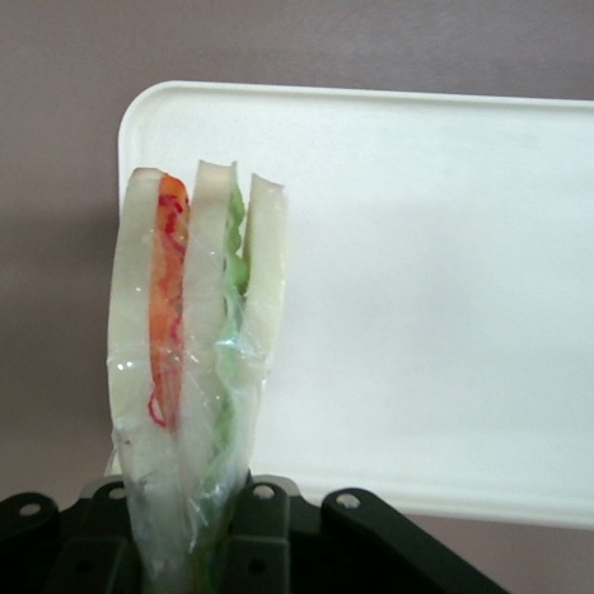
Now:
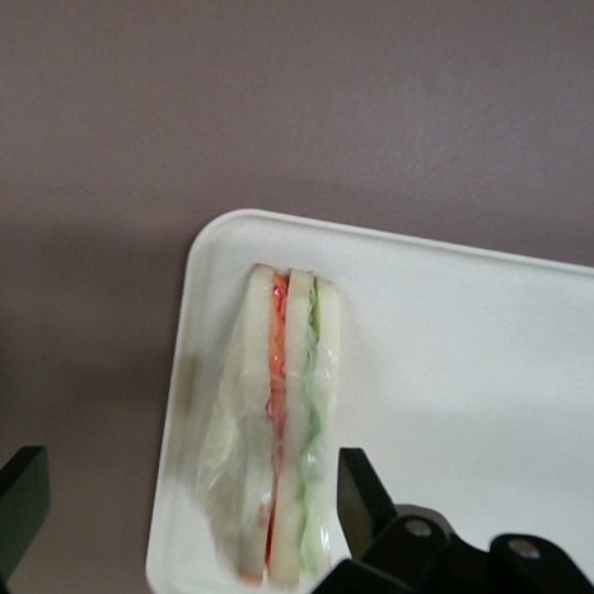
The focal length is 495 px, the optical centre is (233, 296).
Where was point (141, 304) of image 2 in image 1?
[87, 194]
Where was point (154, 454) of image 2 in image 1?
hidden
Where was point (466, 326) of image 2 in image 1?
[393, 173]
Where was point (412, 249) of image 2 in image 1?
[333, 103]
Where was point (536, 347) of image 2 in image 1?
[461, 186]
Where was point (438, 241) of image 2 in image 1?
[356, 91]
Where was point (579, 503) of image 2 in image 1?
[517, 332]
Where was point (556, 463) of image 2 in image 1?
[493, 297]
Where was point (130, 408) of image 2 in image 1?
[92, 298]
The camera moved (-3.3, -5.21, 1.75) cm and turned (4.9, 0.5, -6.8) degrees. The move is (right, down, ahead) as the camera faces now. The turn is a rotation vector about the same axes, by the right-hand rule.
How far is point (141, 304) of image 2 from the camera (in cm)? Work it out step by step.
Same point in image 1: (87, 194)
Lens distortion: small
Corrected for the turn = (87, 194) rotated by (-4.9, -0.5, 6.8) degrees = (95, 221)
Parallax in y = 221 - 304 = -83 px
Pixels from centre = 221 - 296 = -75 px
Depth = (focal length · move down - pixels from centre · move ahead) / parallax = (495 · (-5.21) - (-75) · 1.75) / (-83) = (-2578.95 - (-131.25)) / (-83) = -2447.7 / (-83) = 29.5 cm
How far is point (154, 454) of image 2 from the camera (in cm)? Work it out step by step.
Same point in image 1: hidden, so can't triangulate
Estimated depth ≈ 31.5 cm
